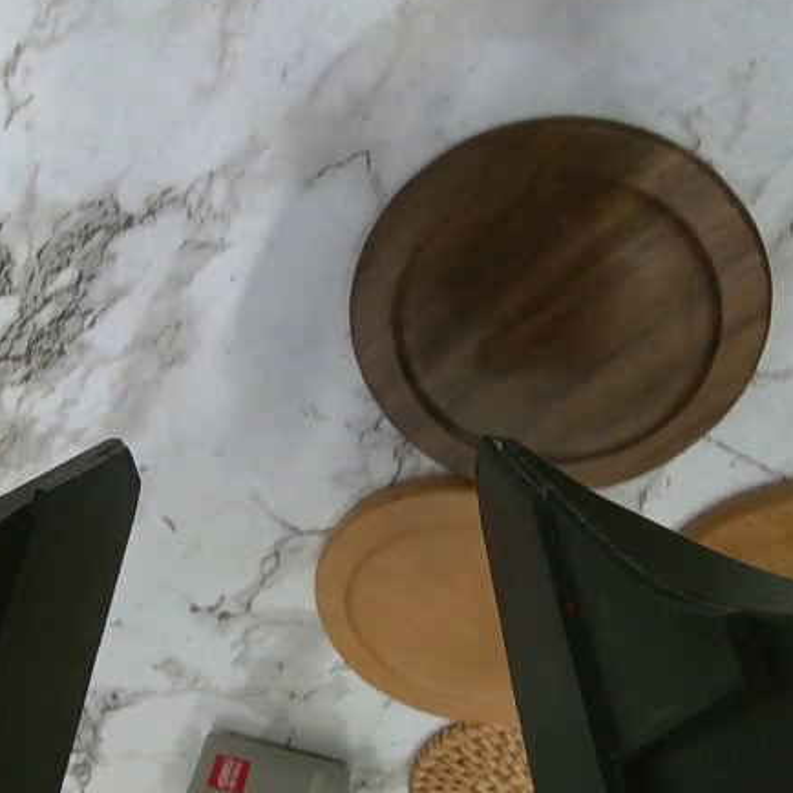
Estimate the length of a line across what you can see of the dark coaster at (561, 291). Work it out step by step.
Actual size ≈ 8.8 cm
Edge pixels: (353, 281), (770, 318)
Apparent size = √((770 - 353)² + (318 - 281)²) = 419 px
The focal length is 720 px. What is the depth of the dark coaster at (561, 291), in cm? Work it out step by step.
Distance = focal length · actual size / apparent size = 720 · 8.8 / 419 = 15.1 cm
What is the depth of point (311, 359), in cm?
18.3
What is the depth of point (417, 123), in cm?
15.1
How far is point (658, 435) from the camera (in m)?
0.17
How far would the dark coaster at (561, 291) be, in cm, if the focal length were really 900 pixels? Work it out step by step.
Distance = focal length · actual size / apparent size = 900 · 8.8 / 419 = 18.9 cm
